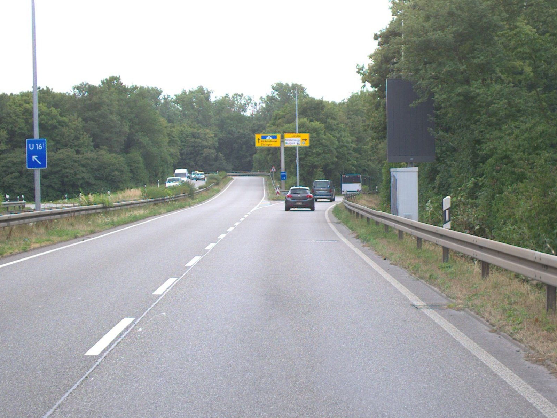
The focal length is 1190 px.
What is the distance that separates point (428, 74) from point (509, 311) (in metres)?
26.1

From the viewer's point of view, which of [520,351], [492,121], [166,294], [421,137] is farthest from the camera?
[421,137]

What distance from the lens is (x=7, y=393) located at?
8.71 meters

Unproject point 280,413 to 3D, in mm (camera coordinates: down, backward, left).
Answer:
(1354, -7961, -16)

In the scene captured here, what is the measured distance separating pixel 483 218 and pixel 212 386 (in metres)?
24.8

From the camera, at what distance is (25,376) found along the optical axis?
30.6ft

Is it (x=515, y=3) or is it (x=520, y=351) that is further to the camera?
(x=515, y=3)

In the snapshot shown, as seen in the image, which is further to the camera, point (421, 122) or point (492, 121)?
point (421, 122)

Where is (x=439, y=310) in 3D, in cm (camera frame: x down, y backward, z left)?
(122, -1441, -195)

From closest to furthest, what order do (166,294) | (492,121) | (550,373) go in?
1. (550,373)
2. (166,294)
3. (492,121)

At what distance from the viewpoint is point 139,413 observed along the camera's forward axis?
7897 mm

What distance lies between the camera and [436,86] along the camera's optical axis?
4033cm

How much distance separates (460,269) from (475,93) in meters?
19.6

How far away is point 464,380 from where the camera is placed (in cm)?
934

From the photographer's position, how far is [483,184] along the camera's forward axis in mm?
37828

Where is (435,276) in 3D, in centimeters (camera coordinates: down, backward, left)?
(105, -1864, -246)

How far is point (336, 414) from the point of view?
7844 millimetres

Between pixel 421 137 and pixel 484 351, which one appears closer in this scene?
pixel 484 351

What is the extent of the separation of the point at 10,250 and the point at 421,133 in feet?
68.7

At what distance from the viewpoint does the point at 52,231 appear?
33574 millimetres

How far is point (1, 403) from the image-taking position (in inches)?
323

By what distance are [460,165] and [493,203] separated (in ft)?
40.1

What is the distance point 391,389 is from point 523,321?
3.77m
